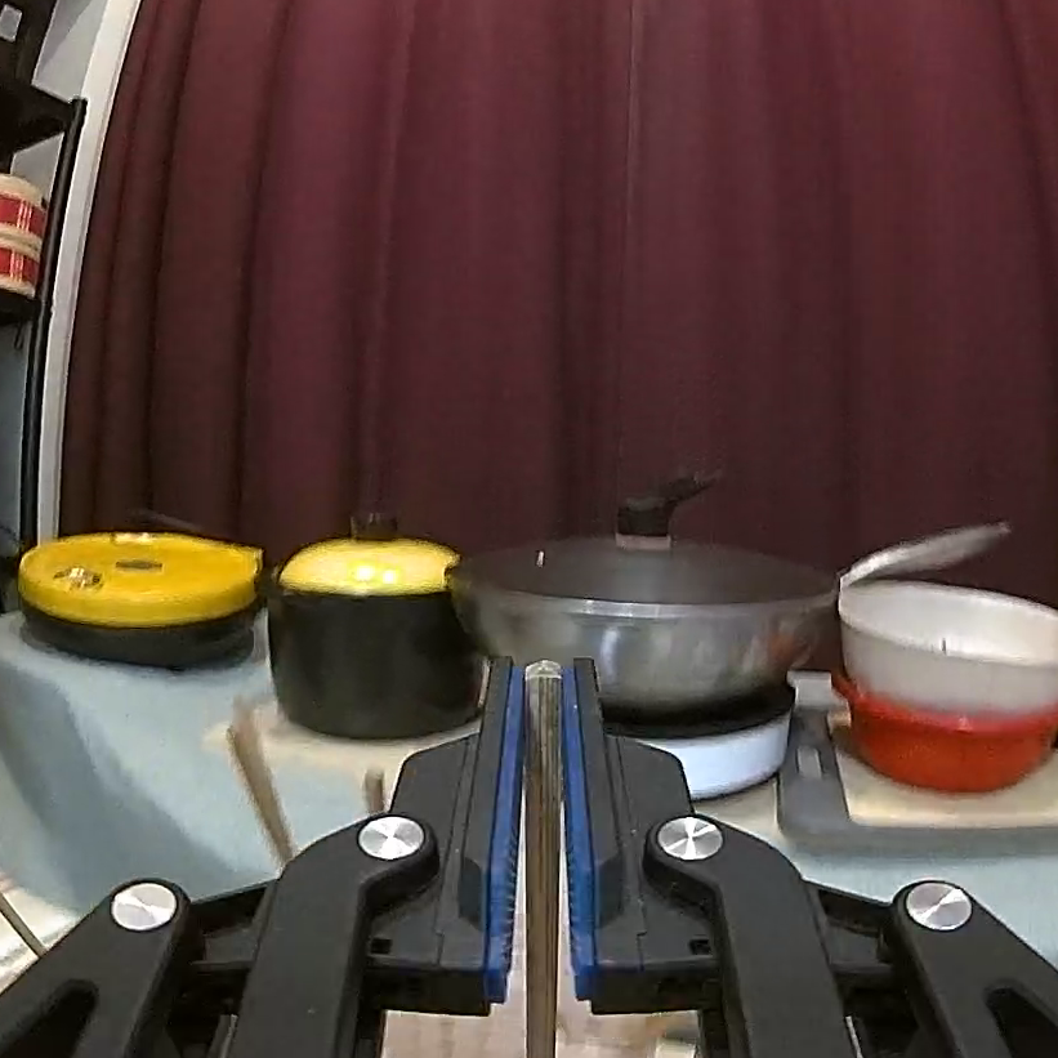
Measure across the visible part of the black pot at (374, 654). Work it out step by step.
Real size ≈ 18.6 cm
Edges: (344, 542), (393, 738)
Size in the image = √((393 - 344)² + (738 - 542)²) = 202 px
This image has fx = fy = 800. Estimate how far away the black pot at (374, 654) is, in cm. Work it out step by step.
Distance = focal length · real size / size in the image = 800 · 18.6 / 202 = 73.7 cm
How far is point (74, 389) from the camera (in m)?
1.165
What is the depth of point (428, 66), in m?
1.088
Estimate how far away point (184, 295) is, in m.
1.189
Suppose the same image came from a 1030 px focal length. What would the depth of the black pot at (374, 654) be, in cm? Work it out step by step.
Distance = focal length · real size / size in the image = 1030 · 18.6 / 202 = 94.8 cm
